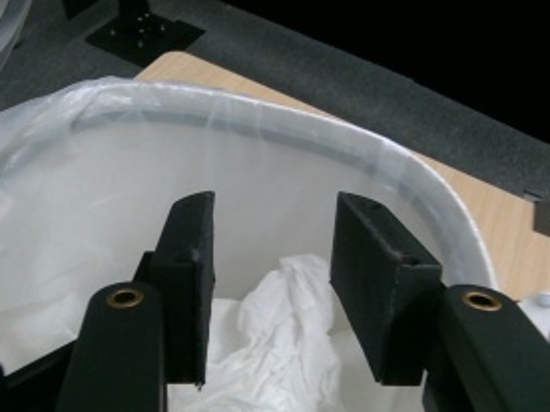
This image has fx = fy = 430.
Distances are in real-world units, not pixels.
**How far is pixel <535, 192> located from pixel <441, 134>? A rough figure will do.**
34 centimeters.

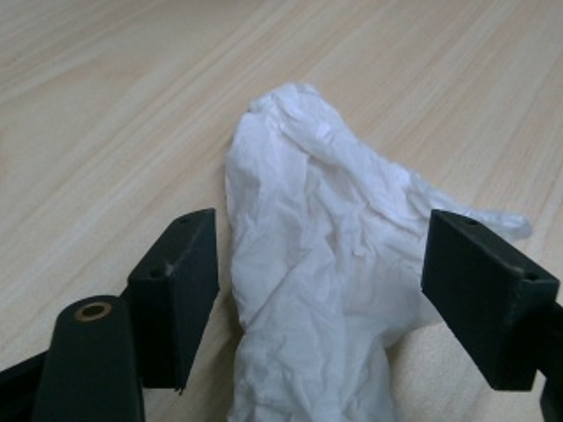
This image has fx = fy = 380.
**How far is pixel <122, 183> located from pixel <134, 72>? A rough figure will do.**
5 centimeters.

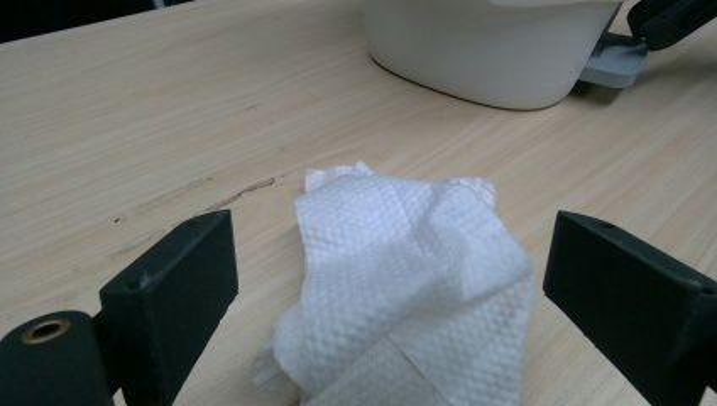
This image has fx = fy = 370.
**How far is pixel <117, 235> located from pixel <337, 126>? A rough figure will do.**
15 centimeters.

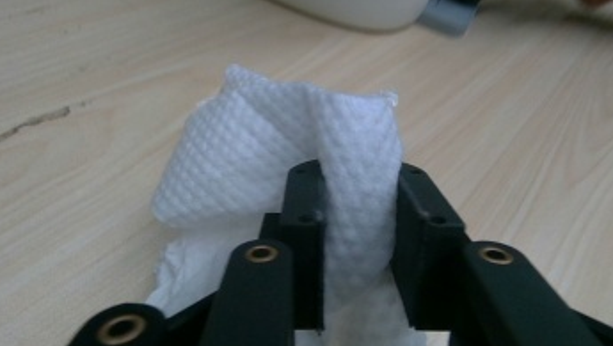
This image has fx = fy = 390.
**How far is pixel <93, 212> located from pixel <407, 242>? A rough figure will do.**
12 centimeters.

